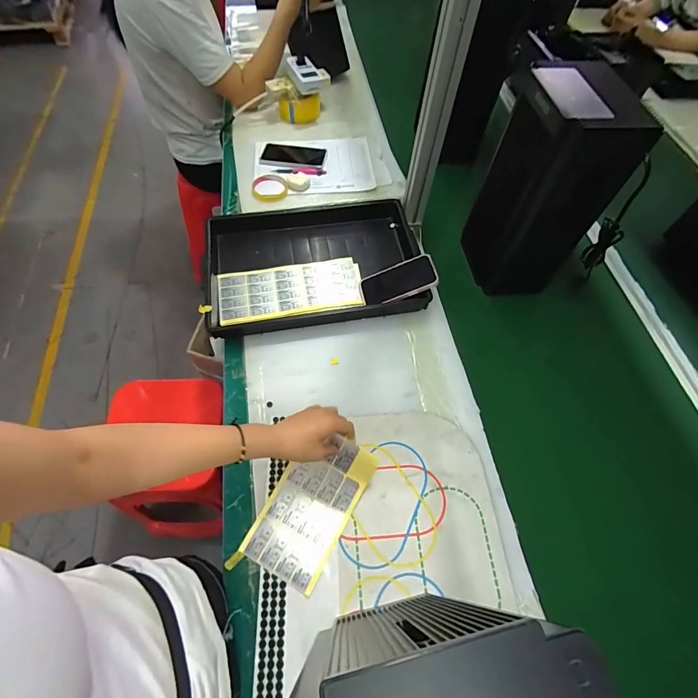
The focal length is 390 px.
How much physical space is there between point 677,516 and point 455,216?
863 mm

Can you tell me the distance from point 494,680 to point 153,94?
1.47 meters

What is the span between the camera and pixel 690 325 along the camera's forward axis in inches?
34.58

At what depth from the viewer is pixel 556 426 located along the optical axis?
3.024ft

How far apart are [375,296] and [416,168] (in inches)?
10.30

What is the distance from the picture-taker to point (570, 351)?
872mm

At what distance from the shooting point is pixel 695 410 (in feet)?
2.51

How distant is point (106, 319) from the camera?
1.62 metres

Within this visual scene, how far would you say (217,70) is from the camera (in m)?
1.00

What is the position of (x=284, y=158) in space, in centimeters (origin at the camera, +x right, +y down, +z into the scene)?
(-16.9, -50.1, 102.7)

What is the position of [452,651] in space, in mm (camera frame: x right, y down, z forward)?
(60, 176, 227)

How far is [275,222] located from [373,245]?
0.23 meters

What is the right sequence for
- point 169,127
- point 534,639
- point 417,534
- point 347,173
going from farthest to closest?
point 169,127 > point 347,173 > point 417,534 > point 534,639

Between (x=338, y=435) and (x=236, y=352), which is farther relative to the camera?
(x=236, y=352)

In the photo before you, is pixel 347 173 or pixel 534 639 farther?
pixel 347 173

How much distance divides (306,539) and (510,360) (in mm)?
627

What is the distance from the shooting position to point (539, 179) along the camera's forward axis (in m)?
0.62

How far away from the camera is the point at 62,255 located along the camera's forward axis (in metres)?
1.84

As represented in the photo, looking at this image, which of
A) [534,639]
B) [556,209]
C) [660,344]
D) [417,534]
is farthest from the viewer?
[660,344]

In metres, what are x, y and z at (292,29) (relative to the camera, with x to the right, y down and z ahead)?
(-0.148, -0.834, 1.020)

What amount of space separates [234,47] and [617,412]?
62.42 inches

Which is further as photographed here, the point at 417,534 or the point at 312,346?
the point at 312,346

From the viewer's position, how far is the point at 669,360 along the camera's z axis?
2.551 ft
